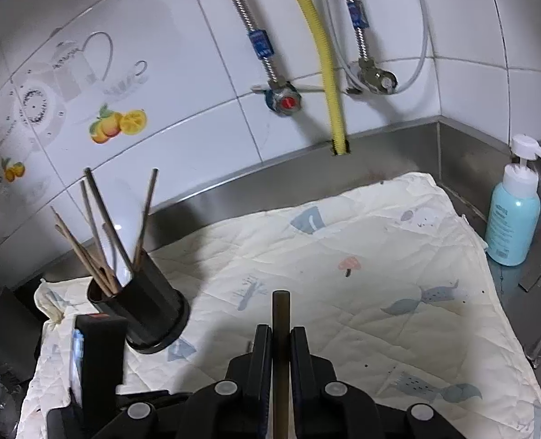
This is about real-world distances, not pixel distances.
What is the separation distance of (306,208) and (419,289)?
20.3cm

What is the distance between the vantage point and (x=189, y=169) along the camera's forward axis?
0.420 meters

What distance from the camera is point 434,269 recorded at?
280 millimetres

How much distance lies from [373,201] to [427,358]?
0.249 metres

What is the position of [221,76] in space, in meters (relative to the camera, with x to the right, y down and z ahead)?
(-0.068, -0.204, 0.355)

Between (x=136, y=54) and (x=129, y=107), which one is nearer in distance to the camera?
(x=136, y=54)

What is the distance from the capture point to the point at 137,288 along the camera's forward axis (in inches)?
11.65

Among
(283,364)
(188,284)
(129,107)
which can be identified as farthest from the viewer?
(188,284)

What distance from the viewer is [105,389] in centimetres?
11.5

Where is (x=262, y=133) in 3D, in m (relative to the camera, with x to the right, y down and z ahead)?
(-0.012, -0.130, 0.406)

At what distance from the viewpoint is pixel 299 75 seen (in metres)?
0.364

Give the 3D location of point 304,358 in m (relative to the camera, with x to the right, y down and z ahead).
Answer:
(0.012, 0.048, 0.089)

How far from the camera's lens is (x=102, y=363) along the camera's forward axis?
0.120 metres

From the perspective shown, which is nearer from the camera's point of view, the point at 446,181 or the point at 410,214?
the point at 410,214

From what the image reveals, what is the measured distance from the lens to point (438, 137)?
1.312ft

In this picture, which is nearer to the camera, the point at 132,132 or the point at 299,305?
the point at 299,305

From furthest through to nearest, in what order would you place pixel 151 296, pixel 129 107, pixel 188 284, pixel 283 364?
pixel 188 284 → pixel 129 107 → pixel 151 296 → pixel 283 364

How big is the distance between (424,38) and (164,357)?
0.601 metres

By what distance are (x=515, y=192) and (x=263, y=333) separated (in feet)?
1.010

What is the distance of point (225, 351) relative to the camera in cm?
29.8

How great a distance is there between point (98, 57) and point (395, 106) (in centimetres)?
46.1

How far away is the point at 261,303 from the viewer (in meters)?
0.341

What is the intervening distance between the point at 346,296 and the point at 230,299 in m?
0.154
